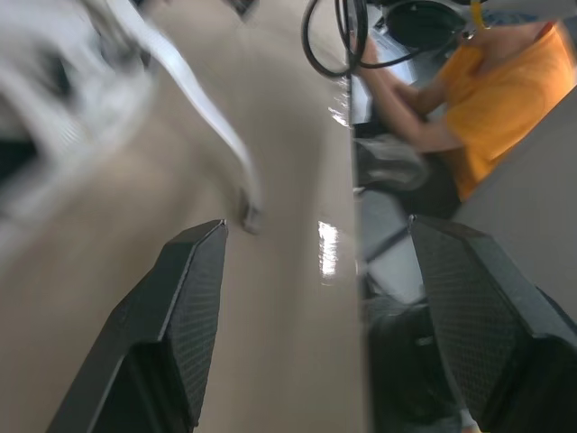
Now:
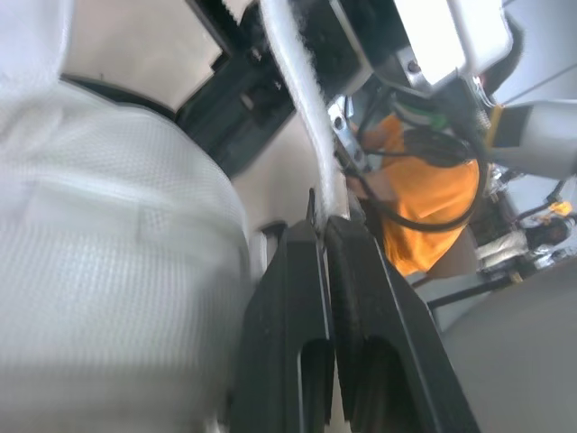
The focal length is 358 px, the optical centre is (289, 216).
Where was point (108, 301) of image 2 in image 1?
out of view
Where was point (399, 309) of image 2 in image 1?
on the gripper
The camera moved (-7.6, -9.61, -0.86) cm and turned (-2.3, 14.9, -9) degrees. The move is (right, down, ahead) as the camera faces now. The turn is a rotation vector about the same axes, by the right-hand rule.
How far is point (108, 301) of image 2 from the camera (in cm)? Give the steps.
In image 1: out of view, so can't triangulate
Estimated depth: about 6.5 cm
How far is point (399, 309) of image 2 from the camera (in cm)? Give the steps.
In image 1: it moves with the camera, so can't triangulate
Estimated depth: about 6.1 cm
